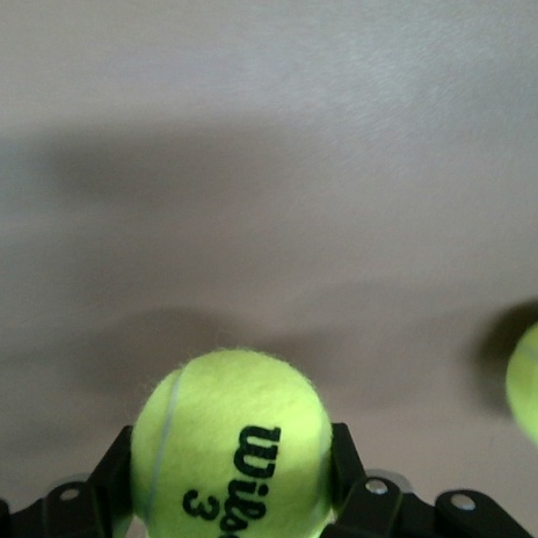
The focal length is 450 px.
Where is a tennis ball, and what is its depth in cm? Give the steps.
Location: (232, 435)
Edges: (131, 452), (329, 452)
Size in the image = 329 - 131 = 198 px
Actual size ≈ 5.6 cm
Depth = focal length * actual size / size in the image = 450 * 5.6 / 198 = 12.7 cm
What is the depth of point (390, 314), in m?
0.205
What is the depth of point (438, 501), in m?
0.106
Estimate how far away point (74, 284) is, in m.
0.193
